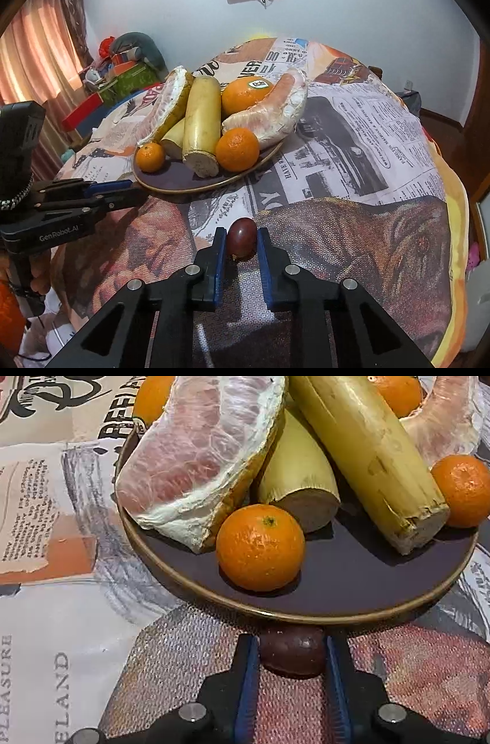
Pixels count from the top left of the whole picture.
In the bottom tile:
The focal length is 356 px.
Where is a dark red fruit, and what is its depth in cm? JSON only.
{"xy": [294, 663], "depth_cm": 11.8}
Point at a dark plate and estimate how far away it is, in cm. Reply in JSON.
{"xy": [352, 588], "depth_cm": 14.7}
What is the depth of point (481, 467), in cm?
15.4
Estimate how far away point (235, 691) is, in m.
0.09
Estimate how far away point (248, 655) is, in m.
0.11
